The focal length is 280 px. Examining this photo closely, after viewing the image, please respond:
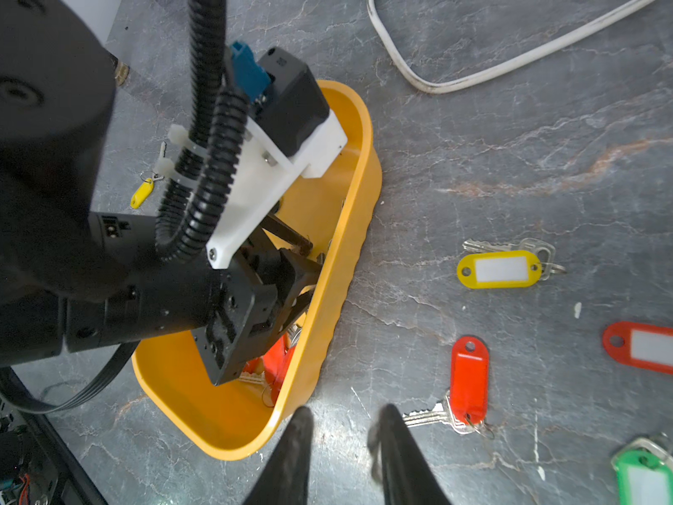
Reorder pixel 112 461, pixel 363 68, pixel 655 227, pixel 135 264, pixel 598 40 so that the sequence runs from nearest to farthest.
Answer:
pixel 135 264
pixel 655 227
pixel 598 40
pixel 363 68
pixel 112 461

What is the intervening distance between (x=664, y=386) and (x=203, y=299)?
24.1 cm

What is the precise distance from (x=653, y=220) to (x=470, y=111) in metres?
0.128

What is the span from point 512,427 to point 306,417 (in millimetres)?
147

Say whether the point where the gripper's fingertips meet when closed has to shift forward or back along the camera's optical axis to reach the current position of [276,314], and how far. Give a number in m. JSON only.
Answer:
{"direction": "forward", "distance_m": 0.062}

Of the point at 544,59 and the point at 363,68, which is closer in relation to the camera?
the point at 544,59

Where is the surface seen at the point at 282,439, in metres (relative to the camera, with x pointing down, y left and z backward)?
(0.046, 0.014, -0.076)

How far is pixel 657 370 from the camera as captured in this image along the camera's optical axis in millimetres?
142

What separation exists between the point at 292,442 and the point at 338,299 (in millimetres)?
135

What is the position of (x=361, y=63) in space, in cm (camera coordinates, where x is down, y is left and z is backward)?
(-16.7, -2.4, -26.7)

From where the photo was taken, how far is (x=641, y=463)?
13.7 cm

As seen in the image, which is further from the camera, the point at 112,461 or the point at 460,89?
the point at 112,461

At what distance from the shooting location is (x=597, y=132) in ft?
0.567

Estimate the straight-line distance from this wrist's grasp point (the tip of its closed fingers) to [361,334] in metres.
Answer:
0.124

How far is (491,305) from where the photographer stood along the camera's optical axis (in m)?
0.182

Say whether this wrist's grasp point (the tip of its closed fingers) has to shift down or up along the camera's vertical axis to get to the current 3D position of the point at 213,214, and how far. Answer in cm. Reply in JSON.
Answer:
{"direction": "up", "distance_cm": 6.2}

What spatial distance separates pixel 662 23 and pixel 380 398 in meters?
0.290

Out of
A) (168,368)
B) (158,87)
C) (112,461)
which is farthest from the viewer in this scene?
(158,87)

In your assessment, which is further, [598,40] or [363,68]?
[363,68]

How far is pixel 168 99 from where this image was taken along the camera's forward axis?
0.408 metres

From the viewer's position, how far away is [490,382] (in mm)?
175

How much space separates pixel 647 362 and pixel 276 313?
0.200 metres

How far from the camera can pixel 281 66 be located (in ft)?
0.406

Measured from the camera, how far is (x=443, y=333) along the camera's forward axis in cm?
19.2

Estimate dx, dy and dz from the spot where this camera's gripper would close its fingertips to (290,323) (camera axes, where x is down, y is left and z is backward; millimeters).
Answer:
(-8, 33, -87)

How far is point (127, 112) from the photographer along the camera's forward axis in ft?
1.485

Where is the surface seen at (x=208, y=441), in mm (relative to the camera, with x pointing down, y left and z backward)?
(115, 82, -187)
